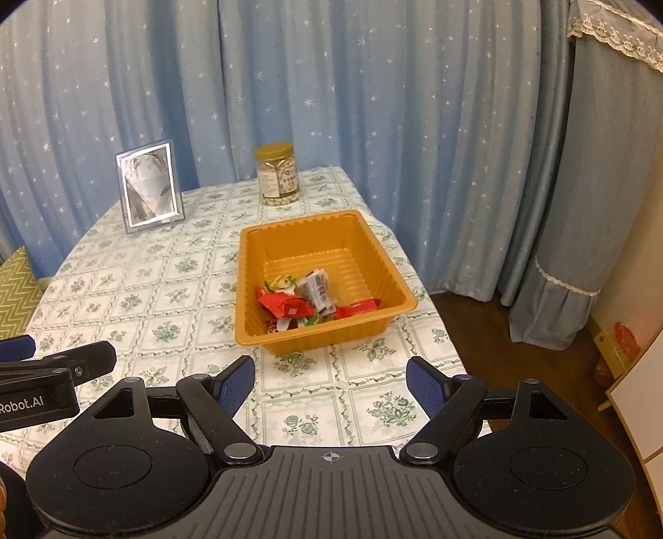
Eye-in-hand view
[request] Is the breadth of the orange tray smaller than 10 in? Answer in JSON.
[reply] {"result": true}
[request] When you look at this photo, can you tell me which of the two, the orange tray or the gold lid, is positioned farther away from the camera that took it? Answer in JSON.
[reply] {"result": "gold lid"}
